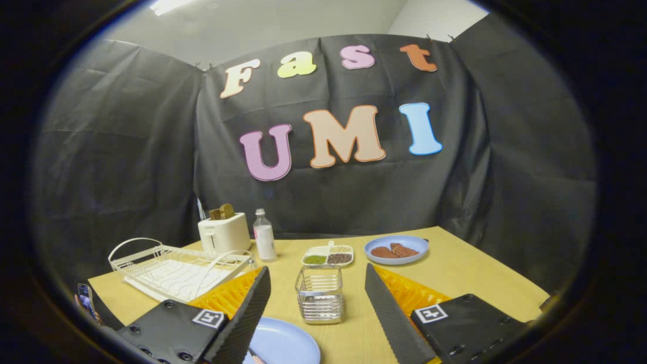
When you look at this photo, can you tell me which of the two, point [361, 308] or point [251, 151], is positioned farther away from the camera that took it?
point [251, 151]
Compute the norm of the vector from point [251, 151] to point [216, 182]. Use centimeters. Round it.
about 30cm
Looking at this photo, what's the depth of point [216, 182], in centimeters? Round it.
about 100cm
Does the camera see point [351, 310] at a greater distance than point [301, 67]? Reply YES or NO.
NO
